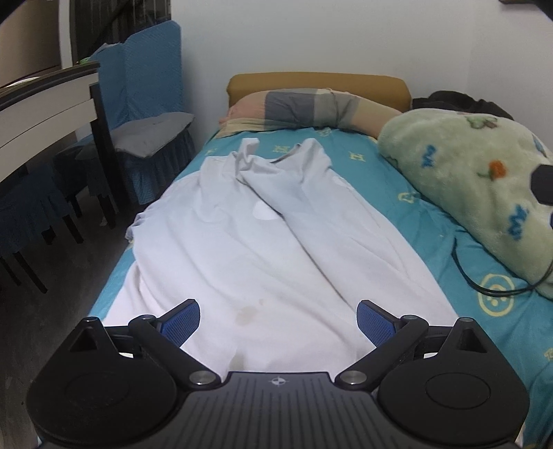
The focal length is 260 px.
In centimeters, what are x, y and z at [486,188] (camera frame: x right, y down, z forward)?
(36.3, -9.4, 33.8)

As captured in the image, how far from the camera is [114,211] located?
107.3cm

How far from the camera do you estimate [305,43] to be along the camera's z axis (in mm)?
917

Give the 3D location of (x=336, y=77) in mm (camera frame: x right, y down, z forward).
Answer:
(251, -717, 943)

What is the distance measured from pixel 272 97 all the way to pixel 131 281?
724mm

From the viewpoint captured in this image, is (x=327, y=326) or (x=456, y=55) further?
(x=456, y=55)

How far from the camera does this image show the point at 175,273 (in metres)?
0.308

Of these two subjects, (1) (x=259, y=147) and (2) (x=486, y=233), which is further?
(1) (x=259, y=147)

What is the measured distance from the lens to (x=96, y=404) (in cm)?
4.1

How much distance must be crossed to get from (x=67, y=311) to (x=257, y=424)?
3.500ft

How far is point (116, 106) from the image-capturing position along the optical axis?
102.4 cm

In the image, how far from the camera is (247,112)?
29.71 inches

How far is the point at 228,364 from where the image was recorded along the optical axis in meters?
0.216

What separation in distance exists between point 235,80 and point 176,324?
115.6cm

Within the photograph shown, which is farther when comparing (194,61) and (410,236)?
(194,61)

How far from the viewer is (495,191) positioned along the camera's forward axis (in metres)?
0.321

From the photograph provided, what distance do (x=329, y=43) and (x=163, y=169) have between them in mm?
928

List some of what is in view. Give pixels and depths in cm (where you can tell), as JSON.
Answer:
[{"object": "green fleece blanket", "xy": [484, 193], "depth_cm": 34.0}, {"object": "blue-covered chair", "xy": [151, 114], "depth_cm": 99.6}, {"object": "white shirt", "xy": [262, 248], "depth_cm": 34.7}, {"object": "table", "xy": [45, 104]}, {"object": "black cable", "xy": [494, 293]}, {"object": "teal bed sheet", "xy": [391, 179], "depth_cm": 54.0}]
